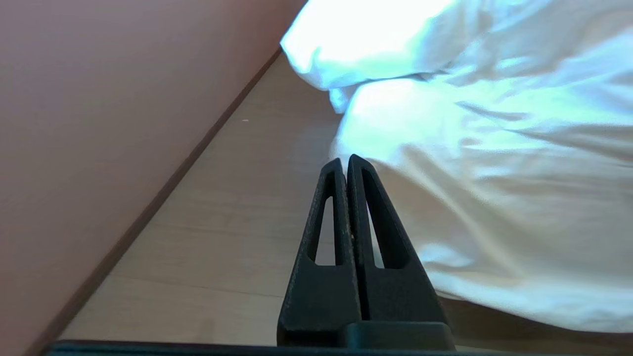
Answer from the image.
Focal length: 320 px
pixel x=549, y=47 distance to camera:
38.6 centimetres
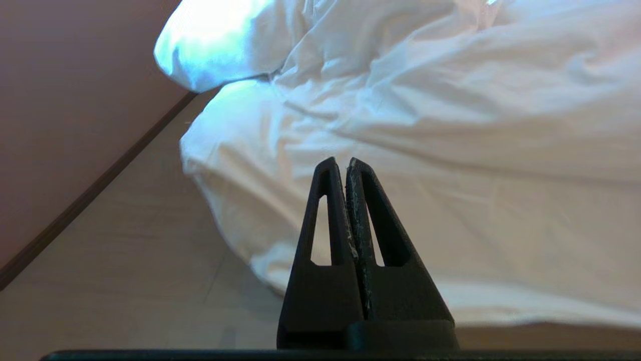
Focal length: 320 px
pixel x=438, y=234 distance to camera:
42.8 centimetres
